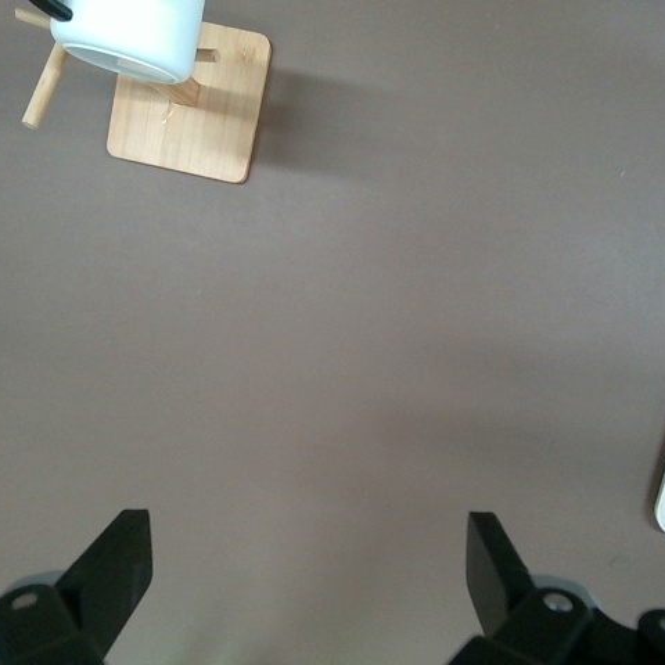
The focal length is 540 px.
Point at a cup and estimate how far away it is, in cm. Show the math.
Position in the image: (130, 32)
Opposite edges: (56, 42), (197, 42)
Span in pixels = 197 - 56 = 141 px
Physical span ≈ 8.5 cm
Depth = focal length × physical span / span in pixels = 540 × 8.5 / 141 = 32.6 cm
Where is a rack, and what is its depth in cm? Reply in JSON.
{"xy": [191, 104], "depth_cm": 58.7}
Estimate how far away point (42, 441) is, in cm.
65.8
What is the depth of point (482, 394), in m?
0.629
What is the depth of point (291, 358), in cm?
63.2
